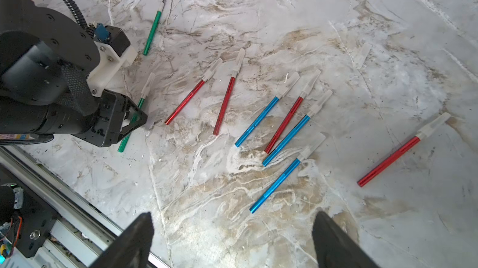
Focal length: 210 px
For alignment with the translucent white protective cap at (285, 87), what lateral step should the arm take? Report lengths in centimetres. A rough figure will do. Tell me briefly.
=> Looks like 8 cm right.
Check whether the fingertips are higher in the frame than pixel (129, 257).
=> Yes.
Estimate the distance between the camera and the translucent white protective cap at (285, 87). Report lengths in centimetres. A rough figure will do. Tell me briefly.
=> Roughly 32 cm from the viewpoint.
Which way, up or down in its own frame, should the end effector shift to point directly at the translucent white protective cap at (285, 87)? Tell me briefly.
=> Go down.
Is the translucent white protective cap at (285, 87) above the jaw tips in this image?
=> Yes.
